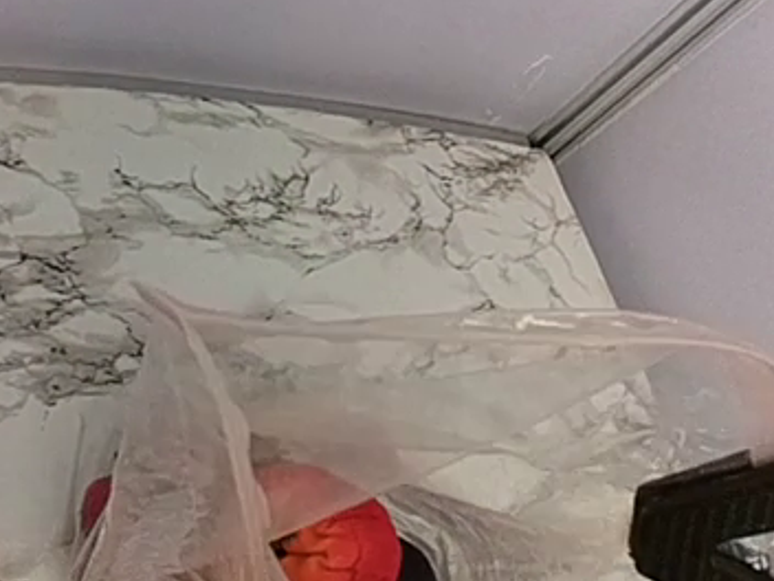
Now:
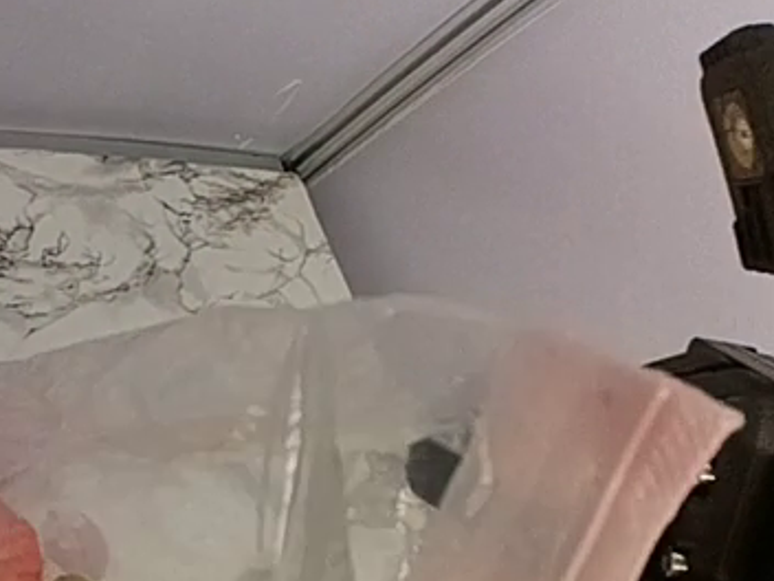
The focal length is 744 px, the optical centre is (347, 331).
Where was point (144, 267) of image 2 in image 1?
[411, 222]
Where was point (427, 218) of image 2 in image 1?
[672, 193]
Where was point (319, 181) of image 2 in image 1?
[565, 159]
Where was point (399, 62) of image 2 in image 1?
[640, 41]
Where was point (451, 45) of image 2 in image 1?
[690, 23]
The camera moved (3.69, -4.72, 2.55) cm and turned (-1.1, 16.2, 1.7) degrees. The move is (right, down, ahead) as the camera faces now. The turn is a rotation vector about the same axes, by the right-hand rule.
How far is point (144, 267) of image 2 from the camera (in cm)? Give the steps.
Same point in image 1: (411, 222)
Lens distortion: small
Without the rotation = (411, 222) rotated by (1.1, -16.2, -1.7) degrees = (195, 207)
Parallax in y = 207 - 267 = -60 px
Pixels from centre = 207 - 331 = -124 px
Depth = (focal length × move down - pixels from centre × move ahead) / parallax = (744 × (-4.72) - (-124) × 2.55) / (-60) = (-3511.68 - (-316.2)) / (-60) = -3195.48 / (-60) = 53.3 cm
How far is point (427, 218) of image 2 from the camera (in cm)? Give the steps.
Same point in image 1: (672, 193)
Lens distortion: too large to triangulate
Depth by eye ≈ 69.8 cm
